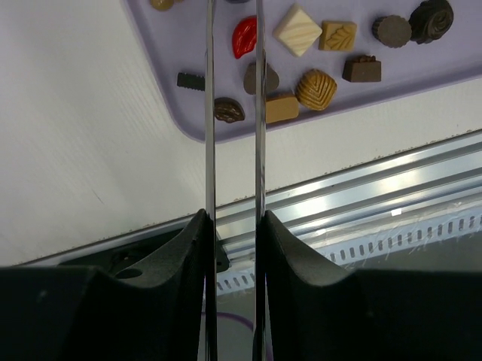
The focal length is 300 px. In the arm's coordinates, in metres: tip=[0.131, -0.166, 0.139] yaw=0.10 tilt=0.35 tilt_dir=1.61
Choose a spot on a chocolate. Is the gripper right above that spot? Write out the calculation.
Chocolate: at (431, 20)
Going straight down, the gripper lands at: (232, 132)
Offset right in the image ≈ 0.138 m
Offset up in the image ≈ 0.087 m
Image right, in the arm's axes = (cos(yaw), sin(yaw)) = (cos(0.10), sin(0.10)) = (0.995, 0.100)
Image up, in the arm's axes = (-sin(yaw), cos(yaw)) = (-0.100, 0.995)
Move = offset right × image right + offset up × image up = 0.138 × (0.995, 0.100) + 0.087 × (-0.100, 0.995) = (0.129, 0.100) m
New position = tip + move = (0.131, -0.166) + (0.129, 0.100) = (0.260, -0.066) m
Distance to move = √(0.129² + 0.100²) = 0.163 m
Lined up (within 0.02 m)? 0.163 ≥ 0.02, so no
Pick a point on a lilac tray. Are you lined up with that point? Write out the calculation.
Lilac tray: at (173, 34)
Going straight down, the gripper lands at: (232, 132)
Offset right in the image ≈ -0.043 m
Offset up in the image ≈ 0.077 m
Image right, in the arm's axes = (cos(yaw), sin(yaw)) = (cos(0.10), sin(0.10)) = (0.995, 0.100)
Image up, in the arm's axes = (-sin(yaw), cos(yaw)) = (-0.100, 0.995)
Move = offset right × image right + offset up × image up = -0.043 × (0.995, 0.100) + 0.077 × (-0.100, 0.995) = (-0.050, 0.072) m
New position = tip + move = (0.131, -0.166) + (-0.050, 0.072) = (0.081, -0.094) m
Distance to move = √((-0.050)² + 0.072²) = 0.088 m
Lined up (within 0.02 m)? 0.088 ≥ 0.02, so no
